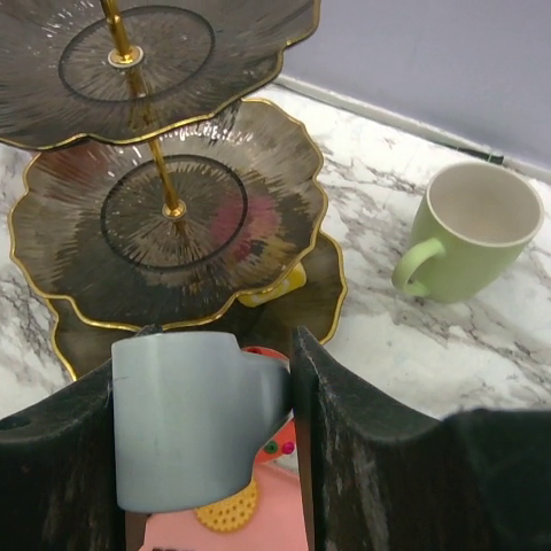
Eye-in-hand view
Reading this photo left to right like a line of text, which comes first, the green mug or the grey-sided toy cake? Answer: the grey-sided toy cake
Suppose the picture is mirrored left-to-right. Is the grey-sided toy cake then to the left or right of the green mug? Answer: right
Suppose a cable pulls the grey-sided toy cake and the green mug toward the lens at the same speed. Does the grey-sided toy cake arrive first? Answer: yes
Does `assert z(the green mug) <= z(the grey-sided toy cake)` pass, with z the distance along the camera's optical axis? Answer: no
